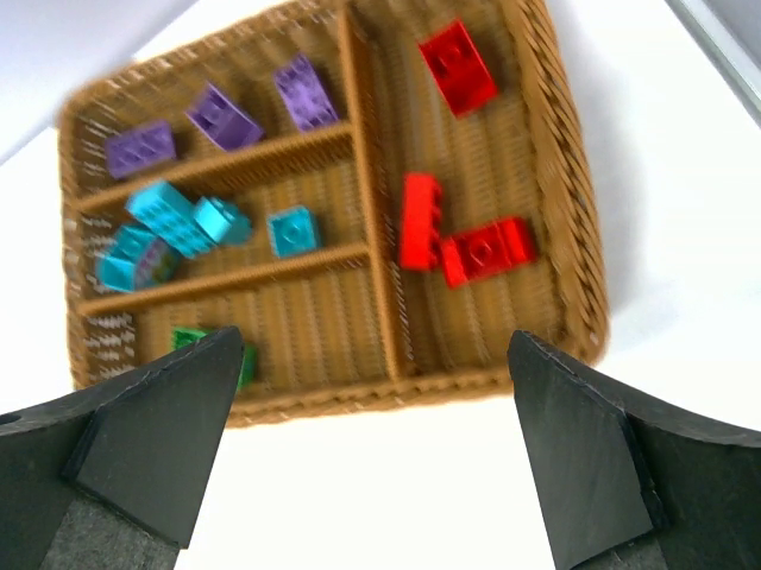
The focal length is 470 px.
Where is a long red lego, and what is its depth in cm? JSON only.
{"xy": [477, 254], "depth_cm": 30.9}
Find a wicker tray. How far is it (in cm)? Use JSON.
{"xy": [354, 333], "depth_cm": 35.6}
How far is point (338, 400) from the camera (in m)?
0.30
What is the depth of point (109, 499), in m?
0.08
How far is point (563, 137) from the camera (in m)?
0.27
